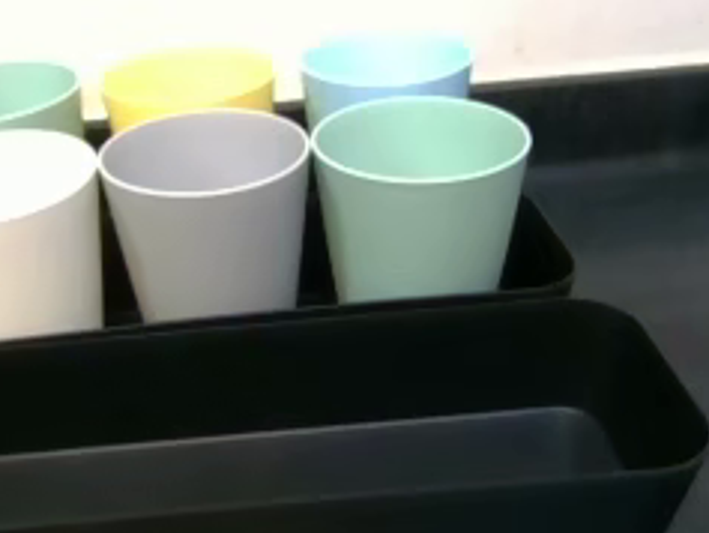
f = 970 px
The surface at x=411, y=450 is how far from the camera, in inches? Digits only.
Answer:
13.1
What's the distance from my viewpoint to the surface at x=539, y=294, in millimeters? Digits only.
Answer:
335
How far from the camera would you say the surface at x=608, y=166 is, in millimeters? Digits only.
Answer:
524
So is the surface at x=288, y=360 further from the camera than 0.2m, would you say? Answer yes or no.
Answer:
yes
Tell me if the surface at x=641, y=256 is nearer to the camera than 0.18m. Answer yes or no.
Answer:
no
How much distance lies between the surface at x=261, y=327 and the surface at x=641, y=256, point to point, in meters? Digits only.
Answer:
0.202
